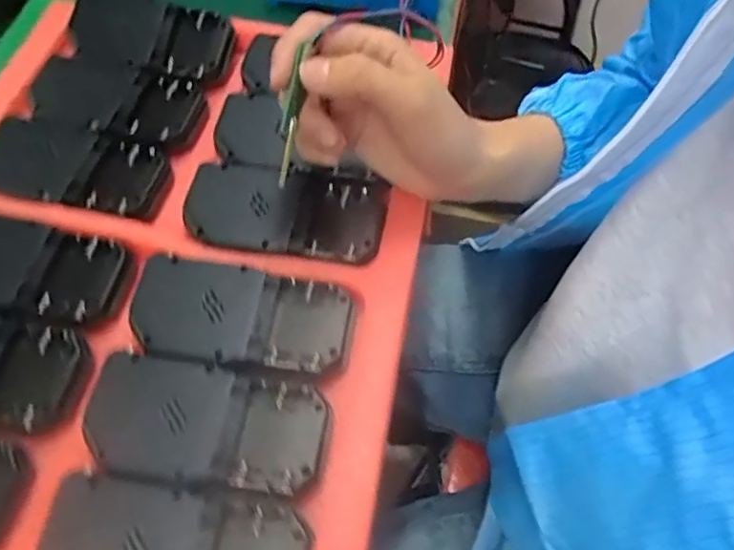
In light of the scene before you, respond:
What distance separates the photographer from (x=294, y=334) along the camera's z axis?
0.325 meters

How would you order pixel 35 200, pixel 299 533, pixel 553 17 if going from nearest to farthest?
pixel 299 533 < pixel 35 200 < pixel 553 17

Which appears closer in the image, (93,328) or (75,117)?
(93,328)

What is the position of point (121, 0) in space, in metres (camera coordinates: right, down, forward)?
(-0.172, -0.193, 0.425)

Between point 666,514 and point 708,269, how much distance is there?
11.1 centimetres

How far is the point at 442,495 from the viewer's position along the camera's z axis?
1.896 feet

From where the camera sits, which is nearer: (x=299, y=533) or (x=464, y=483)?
(x=299, y=533)

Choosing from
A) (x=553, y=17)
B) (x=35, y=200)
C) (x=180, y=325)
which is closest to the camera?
(x=180, y=325)

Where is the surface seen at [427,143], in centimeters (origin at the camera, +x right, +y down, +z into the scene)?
(3.1, -6.6, 30.8)

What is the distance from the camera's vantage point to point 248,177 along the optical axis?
0.364m

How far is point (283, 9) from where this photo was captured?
0.498 m

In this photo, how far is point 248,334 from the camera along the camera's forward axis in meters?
0.312

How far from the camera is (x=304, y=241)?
34.5 centimetres

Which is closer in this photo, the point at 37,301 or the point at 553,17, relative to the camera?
the point at 37,301

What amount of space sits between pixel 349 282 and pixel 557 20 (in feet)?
3.458

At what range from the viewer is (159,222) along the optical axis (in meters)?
0.359

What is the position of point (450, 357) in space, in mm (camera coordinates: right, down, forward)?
(77, 76, 559)

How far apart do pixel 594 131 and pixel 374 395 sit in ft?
0.684

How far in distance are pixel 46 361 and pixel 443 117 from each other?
24.2 cm

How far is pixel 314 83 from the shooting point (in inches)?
11.34

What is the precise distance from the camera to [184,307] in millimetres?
321

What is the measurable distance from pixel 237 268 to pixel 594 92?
0.774 feet

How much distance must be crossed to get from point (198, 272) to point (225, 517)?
129 mm
